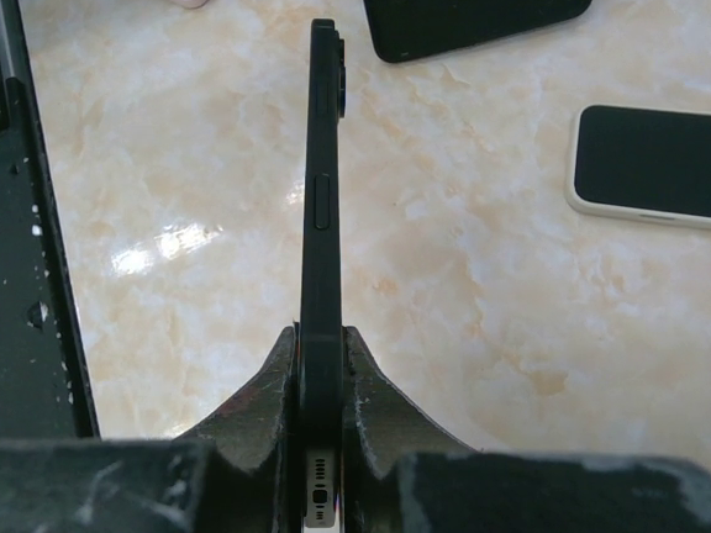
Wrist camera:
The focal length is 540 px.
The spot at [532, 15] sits 14.5 inches from the camera.
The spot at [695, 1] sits 14.7 inches from the camera.
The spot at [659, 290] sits 12.7 inches from the camera.
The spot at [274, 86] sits 15.6 inches from the camera.
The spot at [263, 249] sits 14.3 inches from the camera.
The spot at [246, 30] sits 16.3 inches from the camera.
